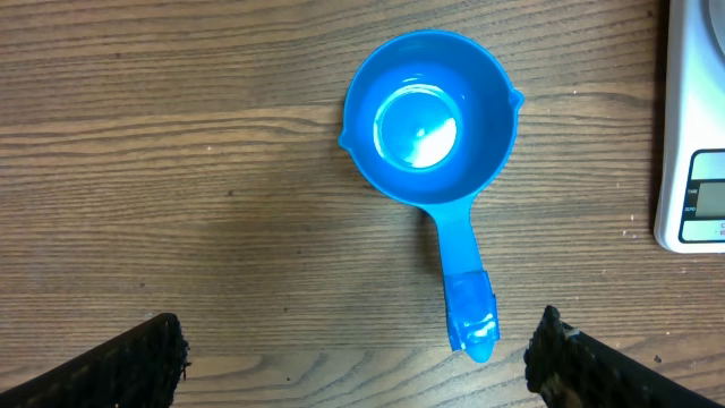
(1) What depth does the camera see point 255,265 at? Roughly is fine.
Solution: 9 inches.
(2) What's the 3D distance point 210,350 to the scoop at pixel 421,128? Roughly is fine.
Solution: 8 inches.
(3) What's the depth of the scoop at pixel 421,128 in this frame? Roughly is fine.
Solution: 9 inches.
